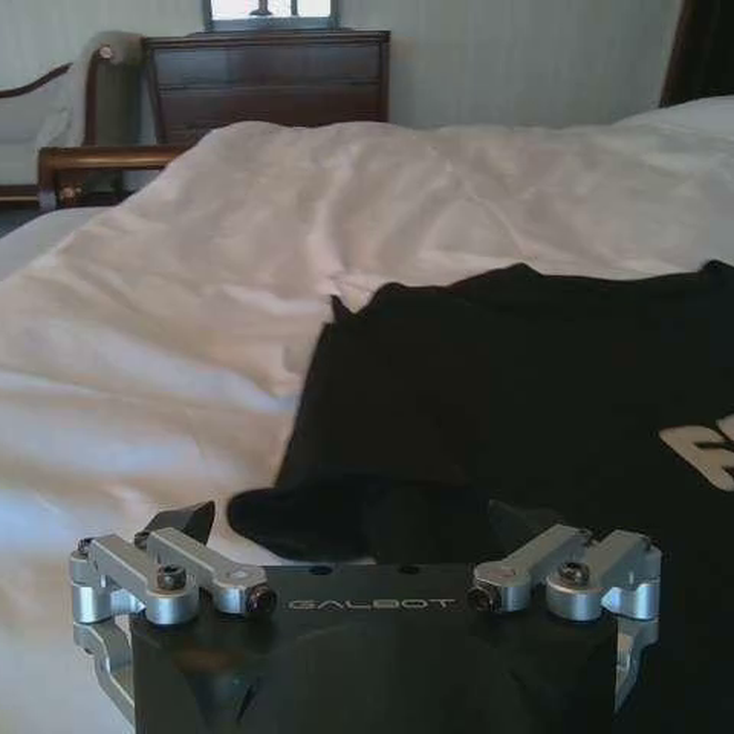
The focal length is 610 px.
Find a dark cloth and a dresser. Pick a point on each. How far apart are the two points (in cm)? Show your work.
Dark cloth: pixel (639, 405), depth ≈ 34.6 cm
Dresser: pixel (306, 77), depth ≈ 274.5 cm
Difference in the image plane ≈ 139.7 cm
Depth difference = 274.5 - 34.6 = 239.9 cm
Total distance = sqrt(difference in the image plane^2 + depth difference^2) = sqrt(139.7^2 + 239.9^2) = 277.6 cm
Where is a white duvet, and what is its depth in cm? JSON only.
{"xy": [120, 386], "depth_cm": 34.5}
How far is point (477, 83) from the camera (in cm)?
317.0
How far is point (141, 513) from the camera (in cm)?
26.6
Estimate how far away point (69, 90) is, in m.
2.646
